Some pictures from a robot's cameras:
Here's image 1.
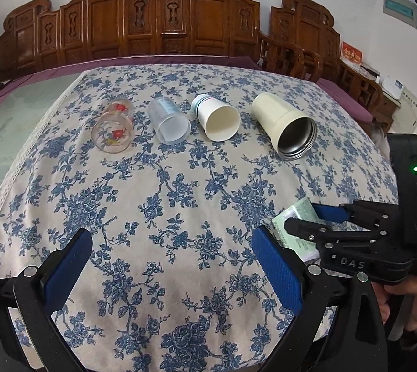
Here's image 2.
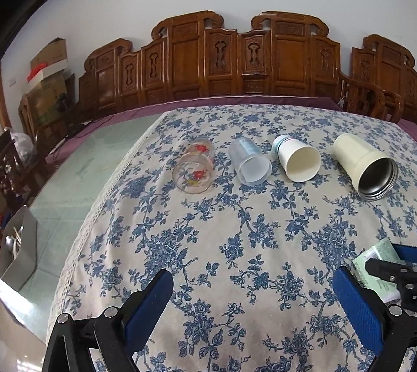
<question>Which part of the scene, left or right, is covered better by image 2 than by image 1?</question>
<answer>Left.</answer>
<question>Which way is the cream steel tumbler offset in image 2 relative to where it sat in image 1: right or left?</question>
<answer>Right.</answer>
